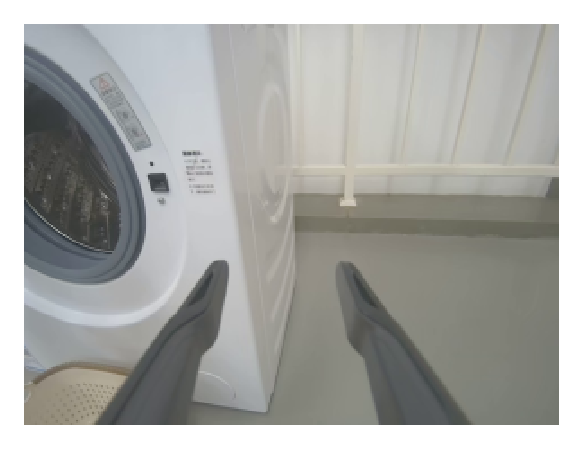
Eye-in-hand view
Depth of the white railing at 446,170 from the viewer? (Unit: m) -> 1.032 metres
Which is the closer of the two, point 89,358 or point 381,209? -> point 89,358
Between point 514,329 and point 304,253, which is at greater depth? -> point 304,253
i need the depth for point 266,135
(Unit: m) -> 0.400 metres
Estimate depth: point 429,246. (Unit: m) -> 0.969 metres
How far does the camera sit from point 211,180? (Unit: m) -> 0.276 metres
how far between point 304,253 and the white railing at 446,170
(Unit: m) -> 0.604 metres
